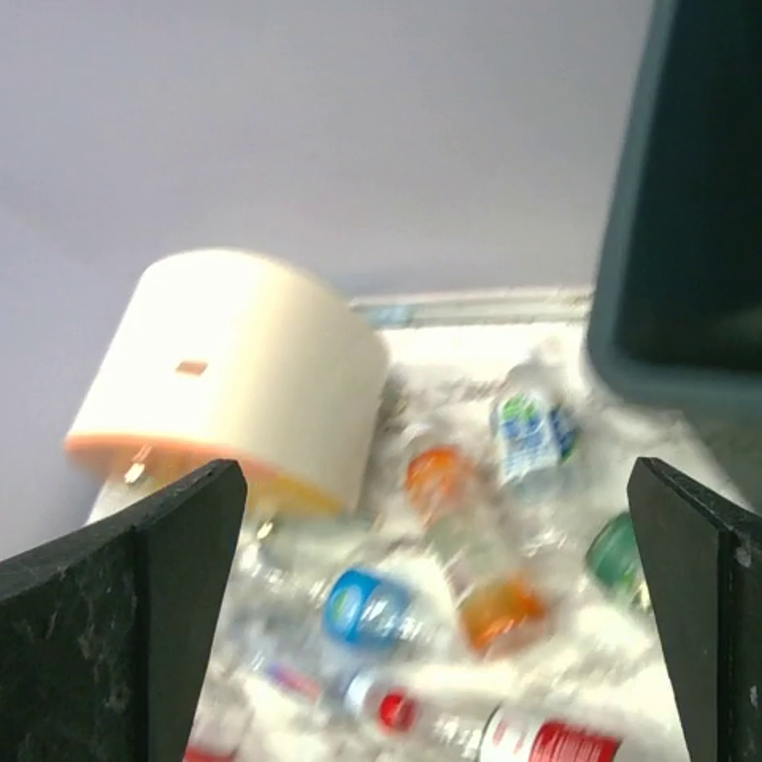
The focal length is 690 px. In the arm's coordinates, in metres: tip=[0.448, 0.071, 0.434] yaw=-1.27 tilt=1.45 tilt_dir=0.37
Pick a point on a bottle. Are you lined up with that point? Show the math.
Bottle: pixel (502, 610)
Where the gripper would land if lowered straight down: (731, 701)
Gap right in the image ~ -0.140 m
Gap up in the image ~ 0.064 m
Image right, in the arm's axes = (cos(yaw), sin(yaw)) = (cos(-1.27), sin(-1.27)) = (0.296, -0.955)
Image up, in the arm's axes = (-sin(yaw), cos(yaw)) = (0.955, 0.296)
Move = gap right * image right + gap up * image up = -0.140 * (0.296, -0.955) + 0.064 * (0.955, 0.296) = (0.020, 0.153) m
New position = tip + move = (0.448, 0.071) + (0.020, 0.153) = (0.468, 0.224) m
Length of the move = sqrt(0.020**2 + 0.153**2) = 0.154 m
Lined up (within 0.02 m)? 0.154 >= 0.02, so no
